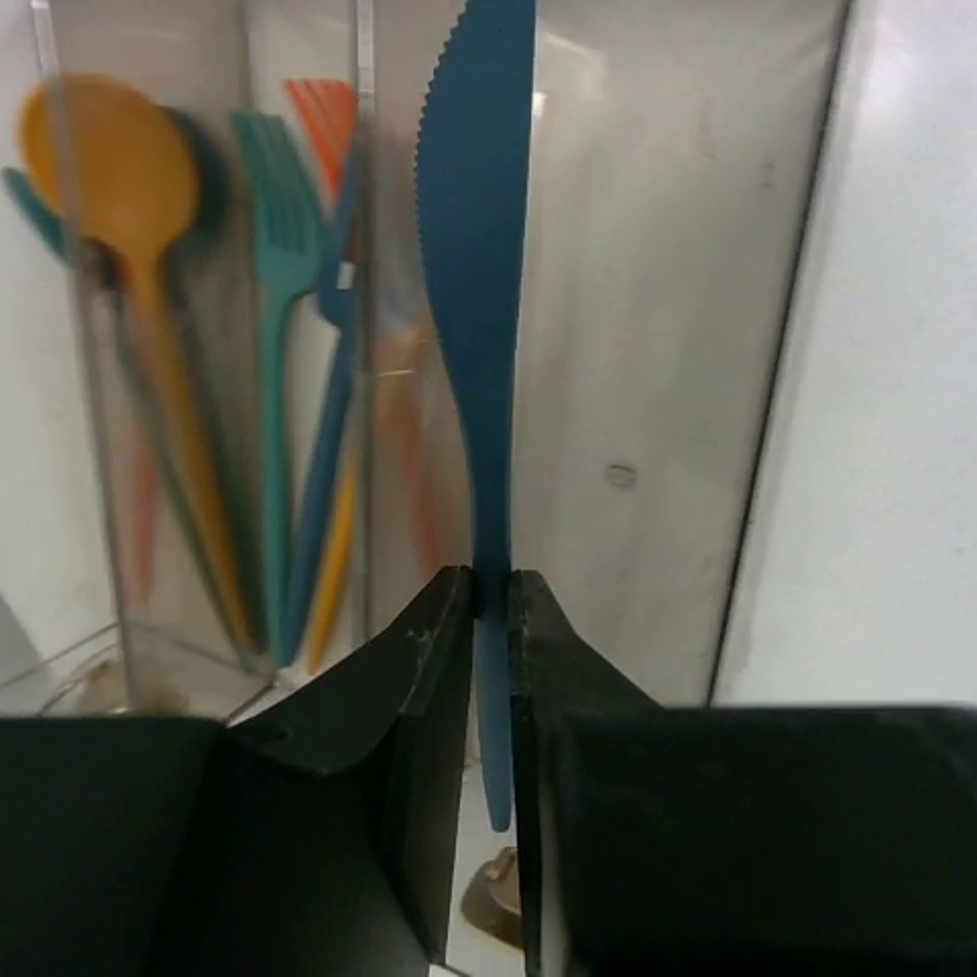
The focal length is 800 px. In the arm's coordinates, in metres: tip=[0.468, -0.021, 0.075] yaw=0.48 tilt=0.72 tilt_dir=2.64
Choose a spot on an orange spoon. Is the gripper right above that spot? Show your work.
Orange spoon: at (137, 178)
Where the gripper would land: (489, 586)
Gap right in the picture ≈ -0.112 m
Gap up in the picture ≈ 0.079 m
Picture right, in the arm's axes = (cos(yaw), sin(yaw)) = (cos(0.48), sin(0.48)) = (0.887, 0.462)
Picture up, in the arm's axes = (-sin(yaw), cos(yaw)) = (-0.462, 0.887)
Move = gap right × picture right + gap up × picture up = -0.112 × (0.887, 0.462) + 0.079 × (-0.462, 0.887) = (-0.136, 0.018) m
New position = tip + move = (0.468, -0.021) + (-0.136, 0.018) = (0.332, -0.003) m
Distance to move = √((-0.136)² + 0.018²) = 0.137 m
Lined up (within 0.02 m)? 0.137 ≥ 0.02, so no
